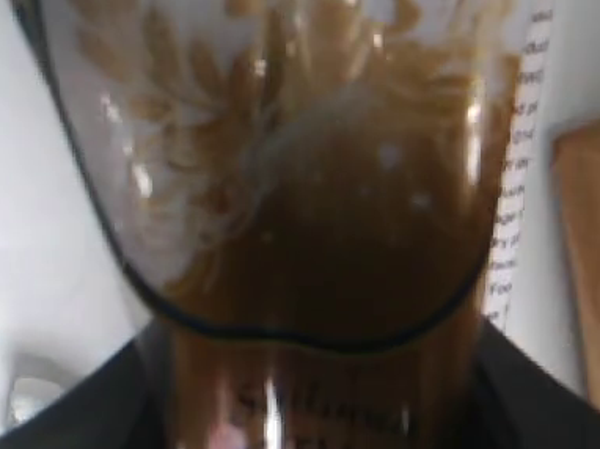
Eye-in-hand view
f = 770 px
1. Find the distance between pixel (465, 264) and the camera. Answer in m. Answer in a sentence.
Seen from the camera, pixel (465, 264) lies at a depth of 0.080 metres.
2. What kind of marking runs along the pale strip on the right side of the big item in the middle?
It has lines of small dark printed text.
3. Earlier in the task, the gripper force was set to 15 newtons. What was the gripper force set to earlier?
The gripper force was set to 15 newtons.
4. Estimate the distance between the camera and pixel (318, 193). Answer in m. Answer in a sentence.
The estimated depth of pixel (318, 193) from the camera is 0.073 metres.
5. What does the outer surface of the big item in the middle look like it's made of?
Shiny plastic, or something similarly glossy
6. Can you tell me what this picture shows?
It is a blurry close-up of a shiny brown printed package above dark gripper jaws, with a pale background and part of a brown object at the right edge.
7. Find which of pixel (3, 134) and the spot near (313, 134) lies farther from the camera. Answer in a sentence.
Of the pair pixel (3, 134) and the spot near (313, 134), the one farther out is pixel (3, 134).
